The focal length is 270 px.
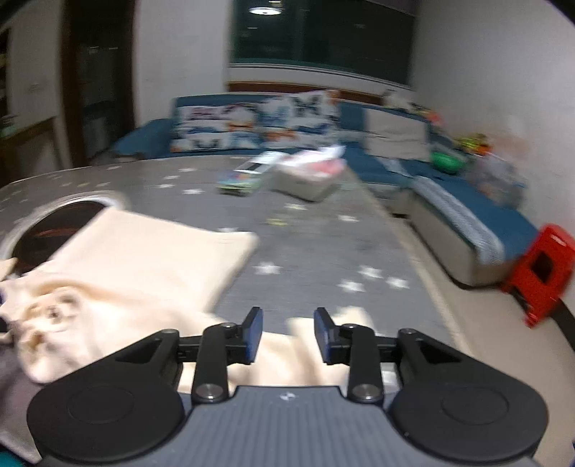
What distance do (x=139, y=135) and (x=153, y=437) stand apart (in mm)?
1773

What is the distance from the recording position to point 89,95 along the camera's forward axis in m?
2.497

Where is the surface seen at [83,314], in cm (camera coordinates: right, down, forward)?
(-19.9, 6.4, 19.8)

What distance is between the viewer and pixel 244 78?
2.141 metres

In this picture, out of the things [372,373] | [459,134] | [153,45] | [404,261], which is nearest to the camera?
[372,373]

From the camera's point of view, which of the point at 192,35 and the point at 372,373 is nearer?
the point at 372,373

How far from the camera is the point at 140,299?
22.4 centimetres

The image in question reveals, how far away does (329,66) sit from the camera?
7.904 feet

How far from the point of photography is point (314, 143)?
6.290ft

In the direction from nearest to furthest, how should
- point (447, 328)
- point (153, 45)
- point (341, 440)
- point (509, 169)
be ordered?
point (341, 440) → point (447, 328) → point (509, 169) → point (153, 45)

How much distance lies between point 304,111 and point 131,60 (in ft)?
5.169

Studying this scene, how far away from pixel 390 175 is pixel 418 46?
2.143 meters

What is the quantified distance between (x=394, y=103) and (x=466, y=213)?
4.570 ft

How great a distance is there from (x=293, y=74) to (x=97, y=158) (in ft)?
8.313

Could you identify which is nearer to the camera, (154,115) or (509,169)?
(509,169)

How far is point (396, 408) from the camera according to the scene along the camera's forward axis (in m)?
0.046

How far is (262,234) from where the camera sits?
378mm

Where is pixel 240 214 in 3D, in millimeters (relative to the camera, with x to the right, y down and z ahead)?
(-75, -54, 418)

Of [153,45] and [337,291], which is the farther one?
[153,45]

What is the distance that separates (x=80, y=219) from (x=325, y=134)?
74.11 inches

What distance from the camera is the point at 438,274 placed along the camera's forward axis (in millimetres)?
1345

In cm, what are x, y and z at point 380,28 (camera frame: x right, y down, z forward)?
(105.1, -249.8, 212.5)

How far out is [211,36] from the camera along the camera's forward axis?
157.4cm
